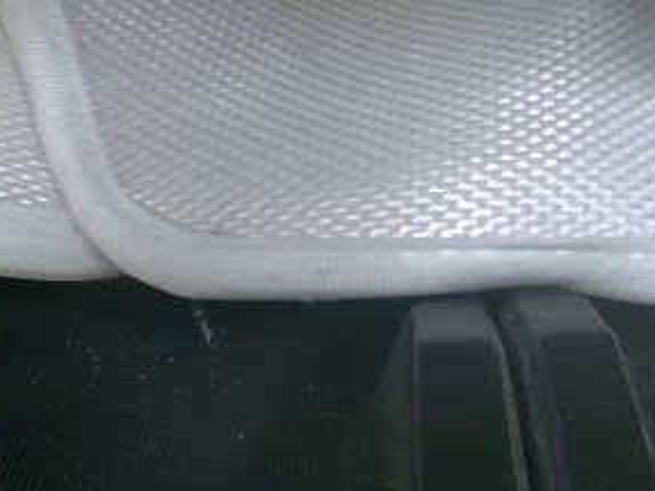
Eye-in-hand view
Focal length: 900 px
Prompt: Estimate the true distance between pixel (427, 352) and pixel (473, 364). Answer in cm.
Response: 0.4 cm

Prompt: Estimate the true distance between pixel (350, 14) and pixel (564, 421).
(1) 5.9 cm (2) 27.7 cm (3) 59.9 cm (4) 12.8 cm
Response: (1)

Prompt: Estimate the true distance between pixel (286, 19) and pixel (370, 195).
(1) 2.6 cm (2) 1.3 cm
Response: (1)

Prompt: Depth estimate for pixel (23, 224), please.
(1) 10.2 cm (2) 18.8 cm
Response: (1)

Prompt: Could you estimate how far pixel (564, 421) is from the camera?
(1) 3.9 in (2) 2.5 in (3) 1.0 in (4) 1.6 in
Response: (2)

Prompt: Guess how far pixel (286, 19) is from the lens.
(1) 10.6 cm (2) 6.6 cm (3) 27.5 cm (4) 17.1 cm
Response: (1)

